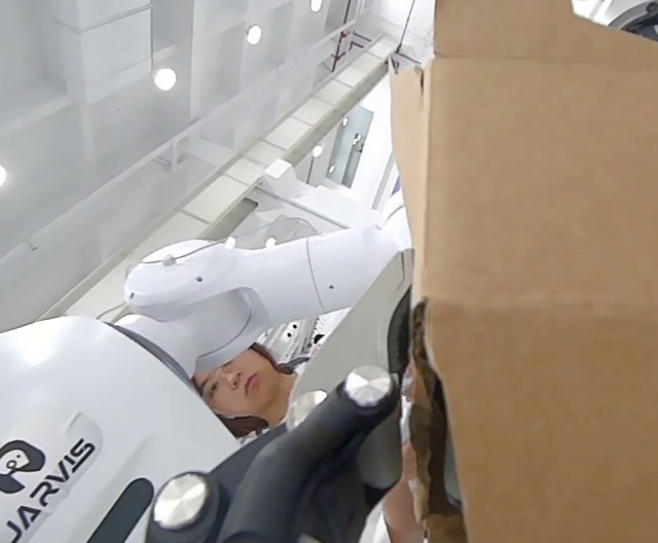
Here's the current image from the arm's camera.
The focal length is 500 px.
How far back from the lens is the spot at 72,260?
16.2 feet.
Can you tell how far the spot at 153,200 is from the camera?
17.6 feet.
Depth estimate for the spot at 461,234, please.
0.2 feet.
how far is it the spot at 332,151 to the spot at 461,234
20.8 feet.
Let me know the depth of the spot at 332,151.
20.4 feet.
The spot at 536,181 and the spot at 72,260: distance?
17.7 feet.
